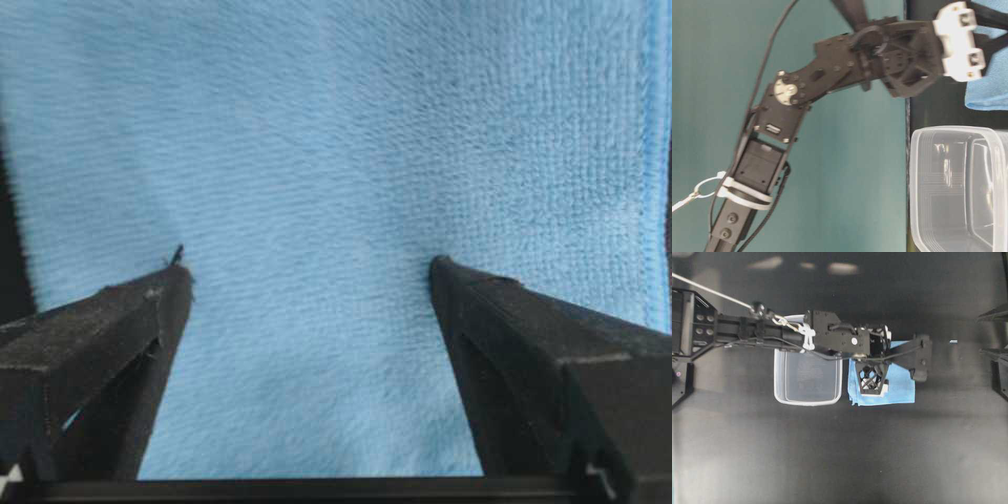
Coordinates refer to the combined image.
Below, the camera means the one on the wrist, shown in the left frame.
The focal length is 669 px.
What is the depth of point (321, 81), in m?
0.135
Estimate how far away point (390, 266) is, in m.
0.146
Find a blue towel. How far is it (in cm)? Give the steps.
Pixel: (336, 158)
Edge pixels: (25, 239), (651, 239)
Size in the image = 651 − 25 = 626 px
Physical size ≈ 13.5 cm
Depth = focal length × physical size ÷ size in the image = 669 × 13.5 ÷ 626 = 14.4 cm
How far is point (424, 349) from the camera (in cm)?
15.1
